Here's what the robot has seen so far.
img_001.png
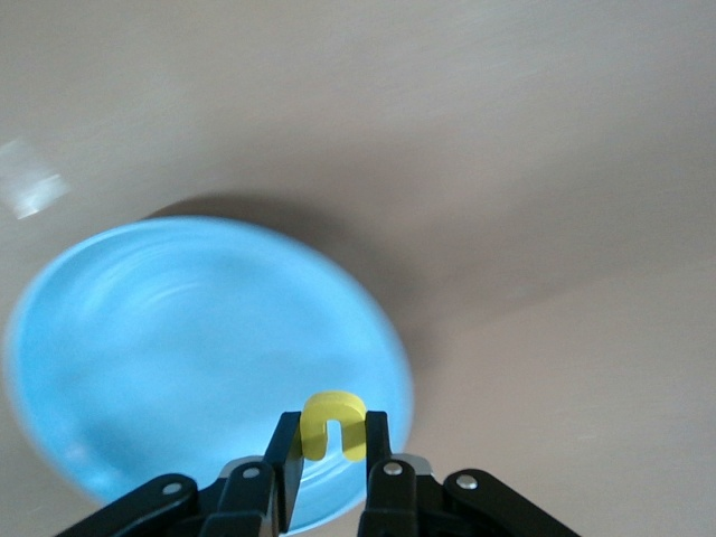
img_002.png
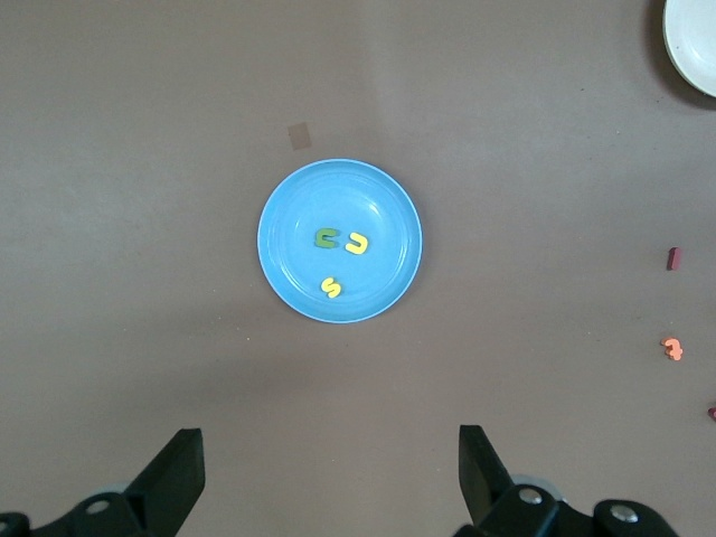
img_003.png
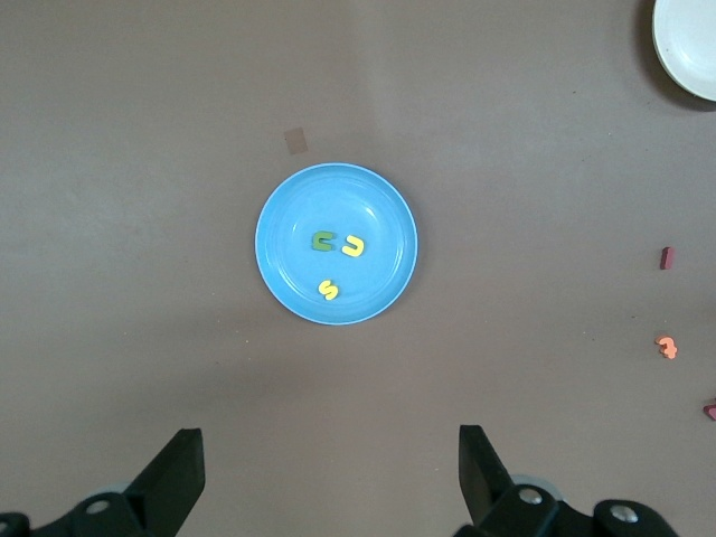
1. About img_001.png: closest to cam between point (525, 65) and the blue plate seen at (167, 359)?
point (525, 65)
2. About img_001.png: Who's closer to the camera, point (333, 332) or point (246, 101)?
point (246, 101)
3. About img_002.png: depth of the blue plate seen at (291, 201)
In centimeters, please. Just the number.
53.1
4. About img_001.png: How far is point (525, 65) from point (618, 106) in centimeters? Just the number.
4.6
